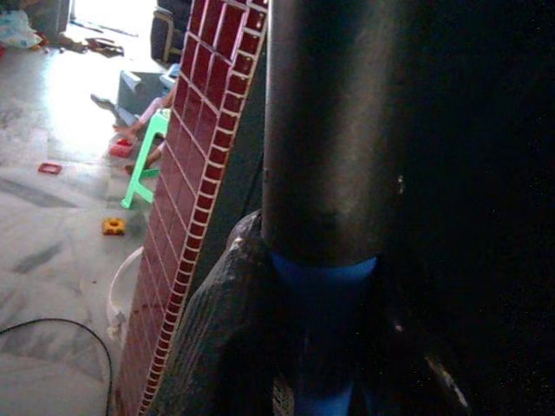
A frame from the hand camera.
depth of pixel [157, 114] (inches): 47.6
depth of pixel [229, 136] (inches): 13.0
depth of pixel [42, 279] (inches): 38.5
